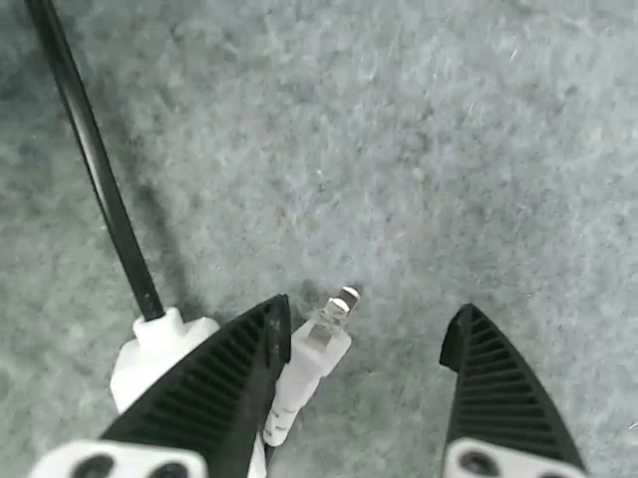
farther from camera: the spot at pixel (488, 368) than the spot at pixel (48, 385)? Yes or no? No.
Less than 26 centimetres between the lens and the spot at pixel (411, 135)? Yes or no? Yes.
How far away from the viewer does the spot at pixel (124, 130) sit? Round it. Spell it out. Twelve centimetres.
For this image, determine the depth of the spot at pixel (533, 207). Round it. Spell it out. Fifteen centimetres.
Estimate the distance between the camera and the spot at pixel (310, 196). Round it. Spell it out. Thirteen centimetres.
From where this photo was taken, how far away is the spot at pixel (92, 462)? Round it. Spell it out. Seven centimetres.
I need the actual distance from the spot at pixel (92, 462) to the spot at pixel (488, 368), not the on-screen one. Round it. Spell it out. Eight centimetres.
